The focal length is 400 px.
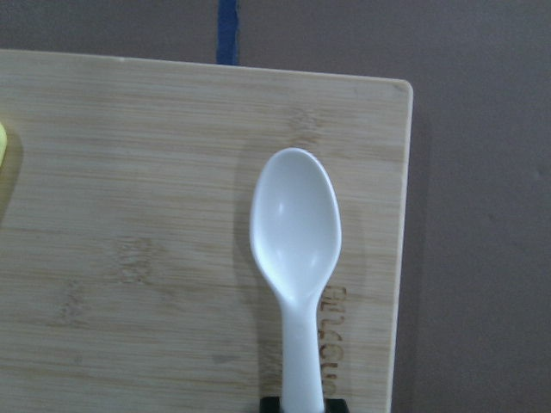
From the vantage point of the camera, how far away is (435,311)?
17.6 centimetres

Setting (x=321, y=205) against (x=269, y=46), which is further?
(x=269, y=46)

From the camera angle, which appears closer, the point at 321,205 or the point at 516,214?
the point at 321,205

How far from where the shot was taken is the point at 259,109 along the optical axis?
16.7 cm

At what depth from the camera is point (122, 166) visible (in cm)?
16.6

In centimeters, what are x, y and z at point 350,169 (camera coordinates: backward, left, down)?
(-16.6, -3.1, -1.6)

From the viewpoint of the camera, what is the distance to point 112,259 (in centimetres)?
16.5

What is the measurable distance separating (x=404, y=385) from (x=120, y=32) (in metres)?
0.199

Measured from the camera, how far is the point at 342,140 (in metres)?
0.167

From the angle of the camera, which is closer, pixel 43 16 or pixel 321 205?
pixel 321 205

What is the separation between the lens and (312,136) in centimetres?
16.7

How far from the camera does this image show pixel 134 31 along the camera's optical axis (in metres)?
0.176

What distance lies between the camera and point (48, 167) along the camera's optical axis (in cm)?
16.6

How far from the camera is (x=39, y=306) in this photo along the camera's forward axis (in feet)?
0.537

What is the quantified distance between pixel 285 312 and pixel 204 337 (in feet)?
0.138

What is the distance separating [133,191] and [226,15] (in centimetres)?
9.0

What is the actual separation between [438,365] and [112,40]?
0.666ft

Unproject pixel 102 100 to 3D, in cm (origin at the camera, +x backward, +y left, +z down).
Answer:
(-16.7, 7.2, -4.5)

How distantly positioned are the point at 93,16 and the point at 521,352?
0.241 m

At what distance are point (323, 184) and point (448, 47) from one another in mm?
88

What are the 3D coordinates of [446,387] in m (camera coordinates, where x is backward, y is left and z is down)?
(-0.175, -0.075, 0.079)
